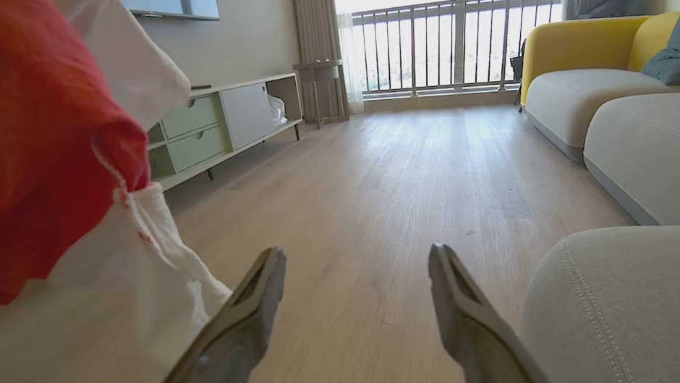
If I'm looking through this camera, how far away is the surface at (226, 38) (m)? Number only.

2.54

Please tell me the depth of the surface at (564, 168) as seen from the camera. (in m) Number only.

1.62

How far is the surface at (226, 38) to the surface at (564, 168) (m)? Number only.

2.26

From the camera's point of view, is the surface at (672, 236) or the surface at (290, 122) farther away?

surface at (290, 122)

